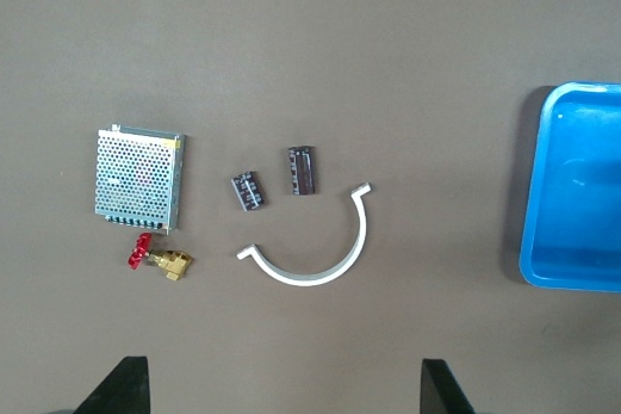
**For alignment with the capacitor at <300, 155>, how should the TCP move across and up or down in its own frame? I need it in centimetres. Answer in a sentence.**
It's 0.7 cm to the left and 9.3 cm up in the gripper's frame.

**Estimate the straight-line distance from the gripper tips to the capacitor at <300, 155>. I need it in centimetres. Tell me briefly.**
Around 45.0 cm to the capacitor at <300, 155>.

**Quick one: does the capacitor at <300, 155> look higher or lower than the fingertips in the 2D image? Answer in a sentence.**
In the 2D image, the capacitor at <300, 155> appears higher than the fingertips.

